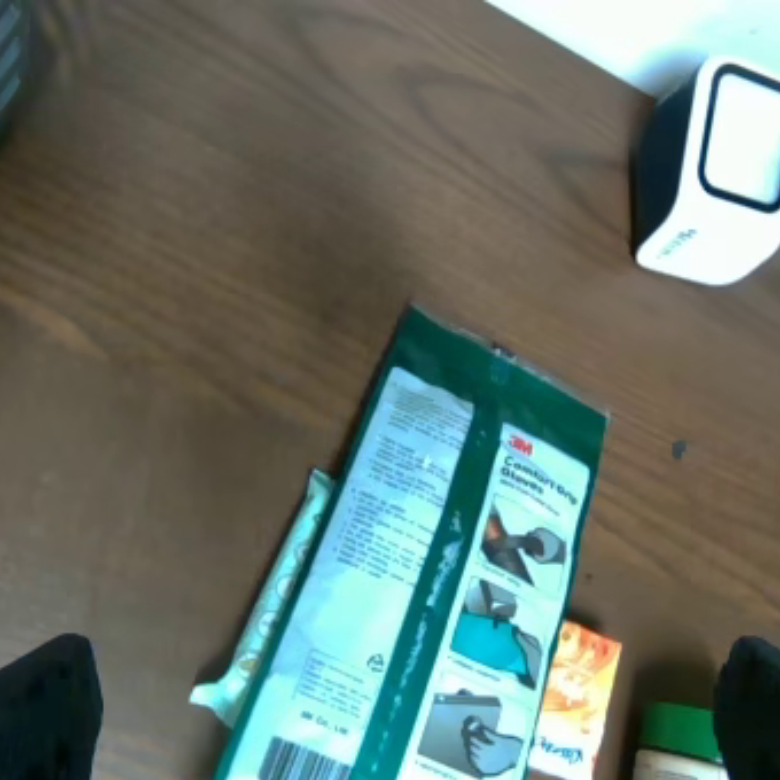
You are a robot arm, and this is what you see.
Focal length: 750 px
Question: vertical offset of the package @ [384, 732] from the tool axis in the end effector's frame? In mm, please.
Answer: down: 197 mm

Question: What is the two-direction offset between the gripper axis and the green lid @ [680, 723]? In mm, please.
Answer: right: 143 mm / down: 238 mm

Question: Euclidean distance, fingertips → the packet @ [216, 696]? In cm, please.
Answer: 28.0 cm

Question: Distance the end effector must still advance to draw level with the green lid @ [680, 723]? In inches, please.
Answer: 7.9 in

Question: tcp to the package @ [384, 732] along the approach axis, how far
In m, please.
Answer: 0.161 m

